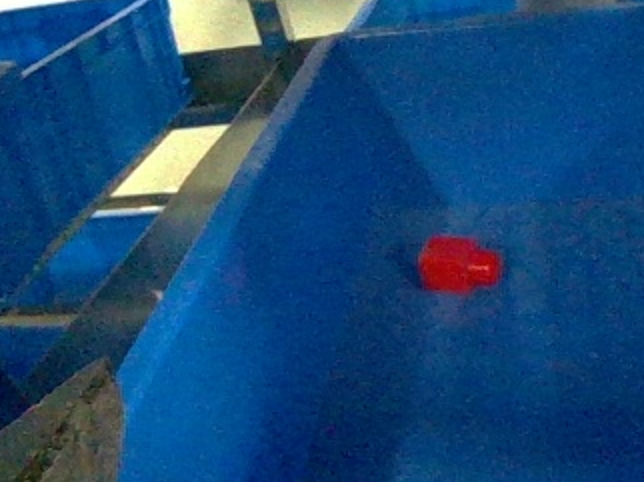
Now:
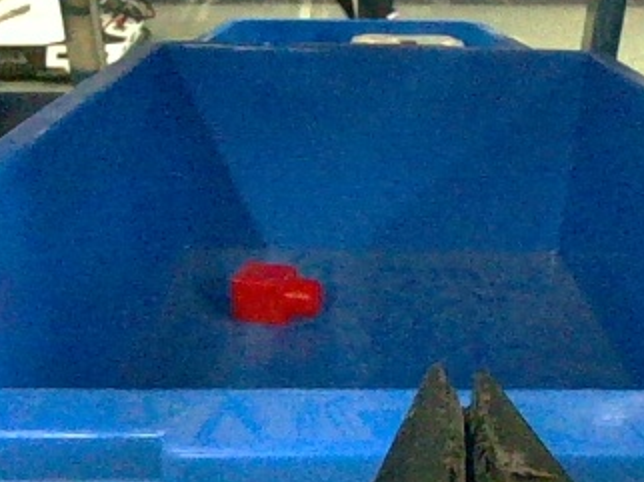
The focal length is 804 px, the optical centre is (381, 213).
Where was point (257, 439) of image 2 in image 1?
out of view
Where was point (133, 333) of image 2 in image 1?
[341, 312]
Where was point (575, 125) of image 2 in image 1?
out of view
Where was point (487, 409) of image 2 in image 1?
on the gripper
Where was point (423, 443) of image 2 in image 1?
on the gripper
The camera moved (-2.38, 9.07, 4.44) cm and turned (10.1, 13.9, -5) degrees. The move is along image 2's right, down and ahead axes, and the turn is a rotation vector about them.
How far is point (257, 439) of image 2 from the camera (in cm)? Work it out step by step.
In image 1: out of view, so can't triangulate
Depth: about 16.6 cm
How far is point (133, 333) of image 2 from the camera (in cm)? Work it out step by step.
In image 1: (341, 312)
Lens distortion: small
With the camera's turn undone = (341, 312) rotated by (-10.1, -13.9, 5) degrees = (117, 456)
Disparity in y = 456 - 333 = 123 px
Pixels from centre = 456 - 213 = 243 px
Depth = (focal length * move down - pixels from centre * move ahead) / disparity = (804 * 9.07 - 243 * 4.44) / 123 = (7292.28 - 1078.92) / 123 = 6213.36 / 123 = 50.5 cm
